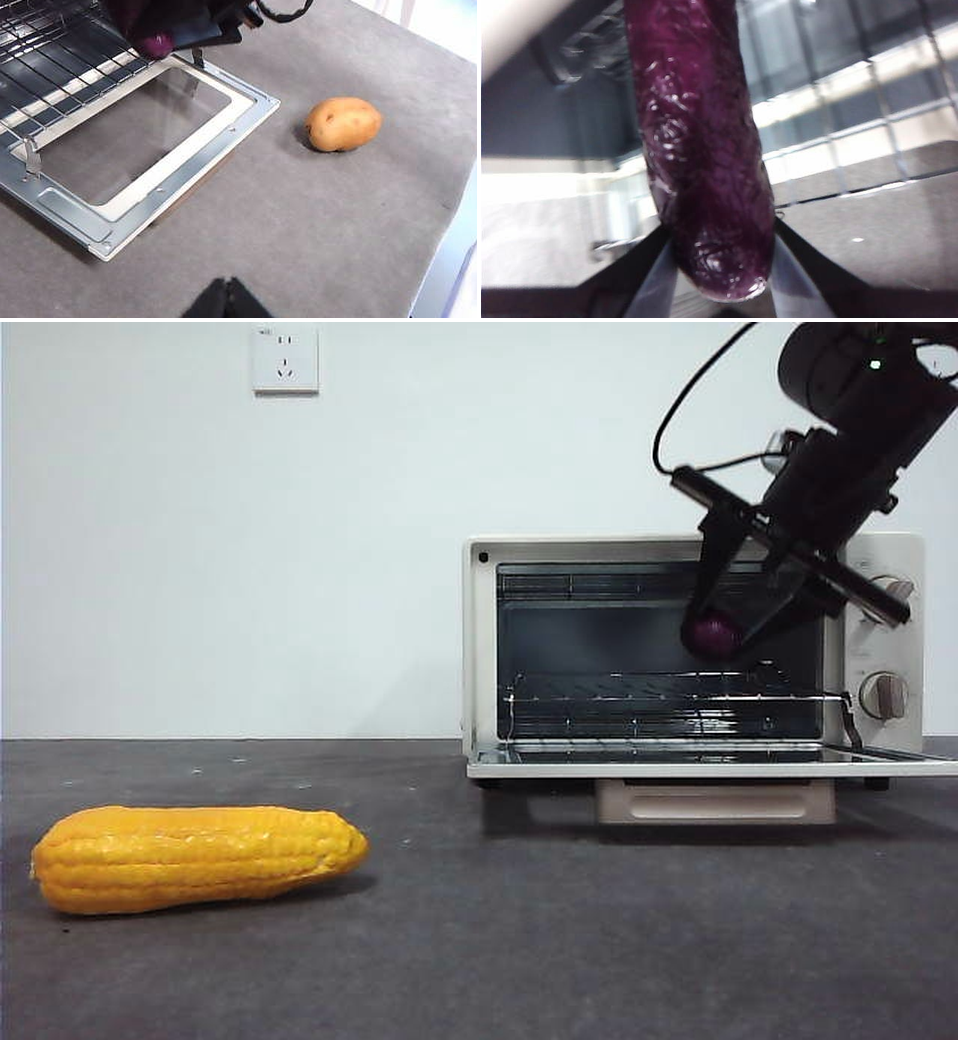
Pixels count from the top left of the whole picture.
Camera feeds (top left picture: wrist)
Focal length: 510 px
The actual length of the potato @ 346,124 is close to 91 mm.
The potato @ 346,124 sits 582 mm from the camera.
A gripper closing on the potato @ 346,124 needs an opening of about 62 mm.
